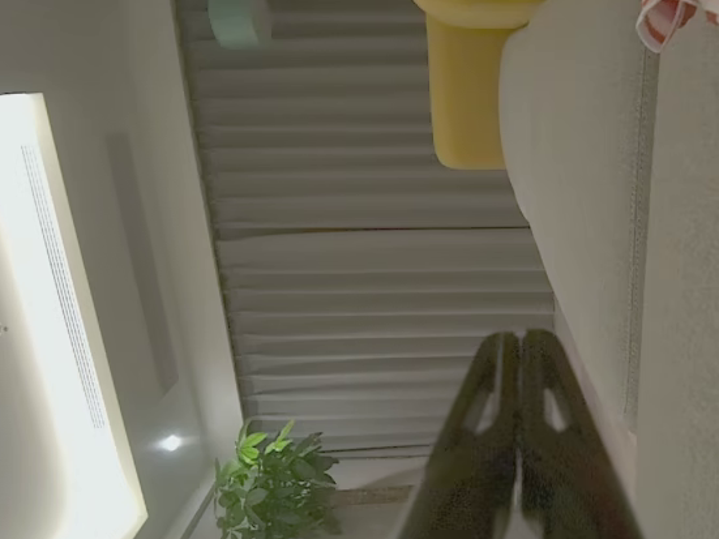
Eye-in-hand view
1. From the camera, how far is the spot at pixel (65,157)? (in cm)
Roughly 352.3 cm.
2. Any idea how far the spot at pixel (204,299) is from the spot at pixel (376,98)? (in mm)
The distance is about 1647 mm.
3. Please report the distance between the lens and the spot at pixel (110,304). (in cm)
Estimated at 385.0 cm.
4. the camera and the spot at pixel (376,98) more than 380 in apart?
Nope.
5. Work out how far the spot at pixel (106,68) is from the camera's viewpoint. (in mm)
Looks like 3851 mm.
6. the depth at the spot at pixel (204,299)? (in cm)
The depth is 433.8 cm.
